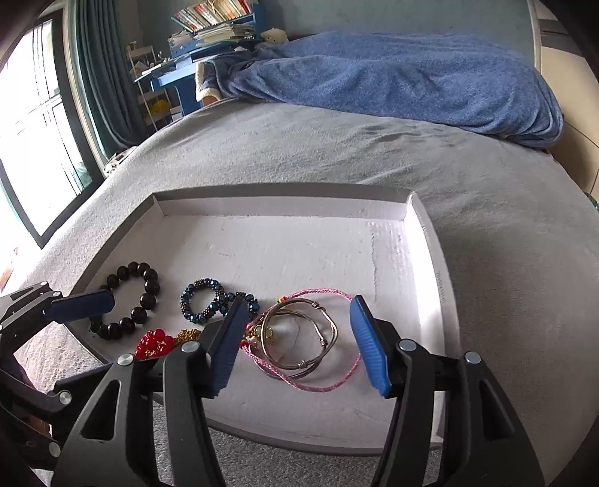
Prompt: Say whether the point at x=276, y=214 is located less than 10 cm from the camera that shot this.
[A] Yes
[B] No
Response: B

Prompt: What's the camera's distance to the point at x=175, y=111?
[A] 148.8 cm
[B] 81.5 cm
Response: A

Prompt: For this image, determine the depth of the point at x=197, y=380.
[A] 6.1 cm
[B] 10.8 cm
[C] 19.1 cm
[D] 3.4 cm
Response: A

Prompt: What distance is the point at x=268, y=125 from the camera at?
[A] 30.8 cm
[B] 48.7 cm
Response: B

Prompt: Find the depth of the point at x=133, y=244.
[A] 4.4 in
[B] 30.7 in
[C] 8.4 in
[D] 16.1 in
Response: C

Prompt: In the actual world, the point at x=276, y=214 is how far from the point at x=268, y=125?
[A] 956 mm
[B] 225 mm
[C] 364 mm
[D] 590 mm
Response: C

